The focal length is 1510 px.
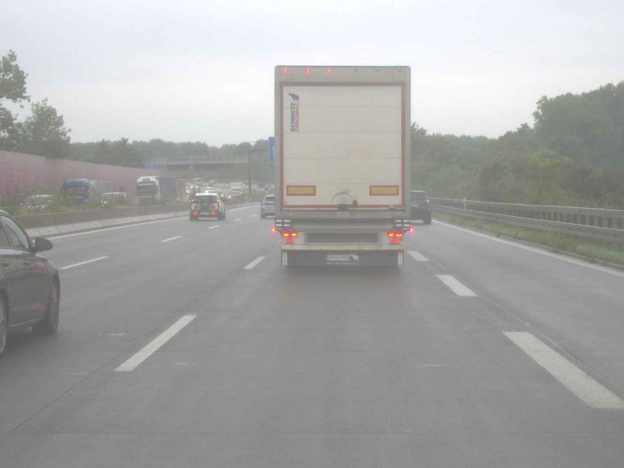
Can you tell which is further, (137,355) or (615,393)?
(137,355)

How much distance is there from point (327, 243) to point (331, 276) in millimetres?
609

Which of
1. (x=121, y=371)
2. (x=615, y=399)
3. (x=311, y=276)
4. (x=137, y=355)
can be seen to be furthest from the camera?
(x=311, y=276)

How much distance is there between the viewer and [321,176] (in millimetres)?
27767

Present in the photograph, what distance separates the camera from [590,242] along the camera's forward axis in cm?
3801

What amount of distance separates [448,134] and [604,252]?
8744mm

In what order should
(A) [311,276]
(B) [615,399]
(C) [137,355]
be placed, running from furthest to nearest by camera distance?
(A) [311,276], (C) [137,355], (B) [615,399]

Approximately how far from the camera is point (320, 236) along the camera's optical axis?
2777 cm

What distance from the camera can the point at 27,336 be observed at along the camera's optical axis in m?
14.5

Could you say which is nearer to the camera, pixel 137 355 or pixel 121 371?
pixel 121 371

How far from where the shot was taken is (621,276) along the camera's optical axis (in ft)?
91.3

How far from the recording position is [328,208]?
1095 inches

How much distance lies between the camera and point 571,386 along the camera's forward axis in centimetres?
1210

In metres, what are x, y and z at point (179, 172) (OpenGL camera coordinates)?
(-2.43, 1.12, -27.73)

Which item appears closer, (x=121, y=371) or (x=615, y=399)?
(x=615, y=399)

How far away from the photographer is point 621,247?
35.5 m

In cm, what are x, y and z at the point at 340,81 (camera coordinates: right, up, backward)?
(53, 278, -2768)

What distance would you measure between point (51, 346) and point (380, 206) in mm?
13190

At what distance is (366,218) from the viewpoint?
2773 cm

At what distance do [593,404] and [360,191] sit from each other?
55.2 ft

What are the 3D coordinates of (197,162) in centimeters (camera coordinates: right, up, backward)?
(-209, 130, -2766)

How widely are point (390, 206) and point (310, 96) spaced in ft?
8.20

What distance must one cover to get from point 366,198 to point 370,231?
0.61 meters
